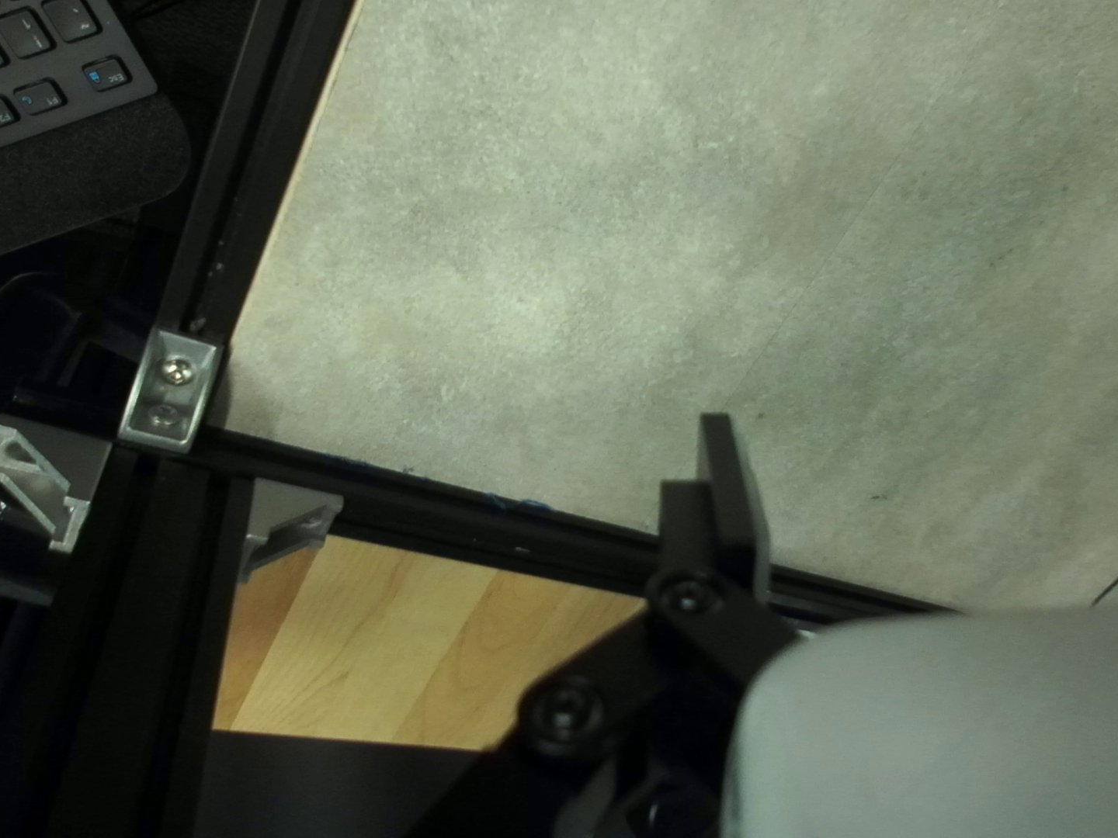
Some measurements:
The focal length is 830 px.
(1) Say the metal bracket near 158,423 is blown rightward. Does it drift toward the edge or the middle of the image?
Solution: the middle
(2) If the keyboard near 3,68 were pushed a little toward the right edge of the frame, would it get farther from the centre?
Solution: no
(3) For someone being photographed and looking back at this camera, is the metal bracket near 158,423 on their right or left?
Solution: right
